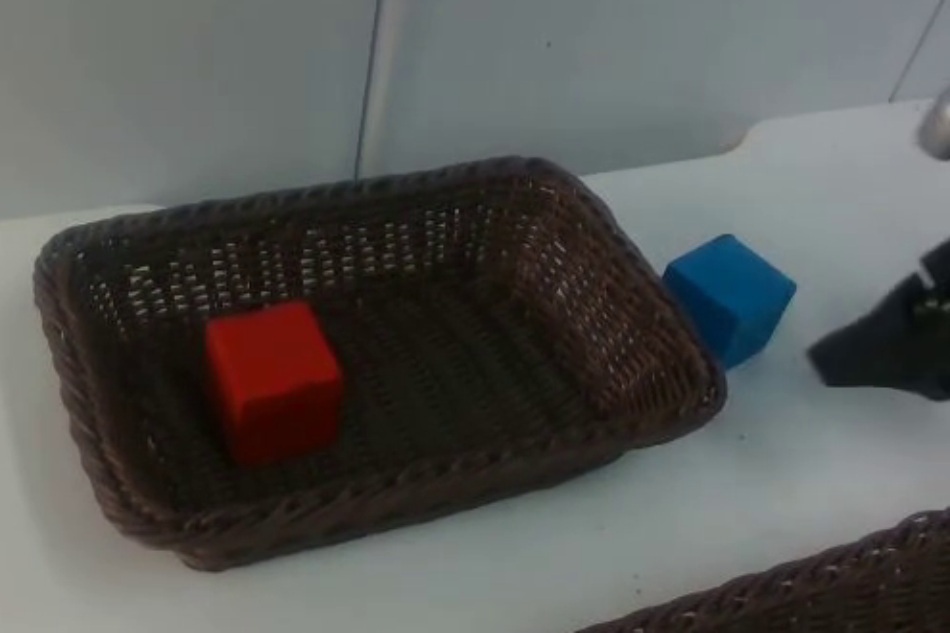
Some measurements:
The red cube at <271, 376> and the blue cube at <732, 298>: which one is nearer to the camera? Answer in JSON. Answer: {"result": "red cube"}
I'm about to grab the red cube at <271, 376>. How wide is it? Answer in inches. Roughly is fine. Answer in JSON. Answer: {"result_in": 2}
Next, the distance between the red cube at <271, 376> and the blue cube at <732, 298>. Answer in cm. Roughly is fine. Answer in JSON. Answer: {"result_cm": 25}
